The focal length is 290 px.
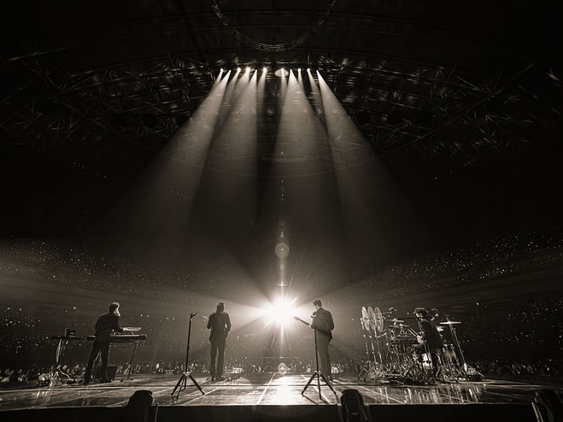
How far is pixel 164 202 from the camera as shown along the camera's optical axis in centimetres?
1118

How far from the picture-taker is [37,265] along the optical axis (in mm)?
8733

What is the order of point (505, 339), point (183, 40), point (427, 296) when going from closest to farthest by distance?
point (183, 40)
point (505, 339)
point (427, 296)

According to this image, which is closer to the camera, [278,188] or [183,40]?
[183,40]

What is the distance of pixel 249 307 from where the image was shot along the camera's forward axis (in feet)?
40.1

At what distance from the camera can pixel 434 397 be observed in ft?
10.9

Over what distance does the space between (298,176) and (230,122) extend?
3.65m

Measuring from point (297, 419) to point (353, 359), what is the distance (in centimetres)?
796

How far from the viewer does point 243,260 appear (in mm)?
12387

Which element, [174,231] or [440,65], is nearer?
[440,65]

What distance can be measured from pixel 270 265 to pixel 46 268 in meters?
7.93

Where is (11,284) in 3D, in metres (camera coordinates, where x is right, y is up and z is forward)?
(-8.16, -2.21, 8.36)

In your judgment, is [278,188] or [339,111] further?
[278,188]

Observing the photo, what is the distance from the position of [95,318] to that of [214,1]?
10414 mm

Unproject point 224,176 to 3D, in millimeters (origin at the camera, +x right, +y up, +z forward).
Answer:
(-2290, 1377, 11317)

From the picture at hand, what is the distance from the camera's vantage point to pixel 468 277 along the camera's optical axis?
976 cm

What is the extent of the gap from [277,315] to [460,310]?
264 inches

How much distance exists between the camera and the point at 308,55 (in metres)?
7.22

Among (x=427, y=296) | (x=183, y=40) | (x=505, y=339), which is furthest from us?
(x=427, y=296)

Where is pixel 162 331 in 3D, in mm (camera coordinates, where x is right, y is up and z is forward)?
(-4464, -4534, 10583)

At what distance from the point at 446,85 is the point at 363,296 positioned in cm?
767

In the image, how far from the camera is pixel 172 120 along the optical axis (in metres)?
8.49

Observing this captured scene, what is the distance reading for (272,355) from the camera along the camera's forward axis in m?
10.7
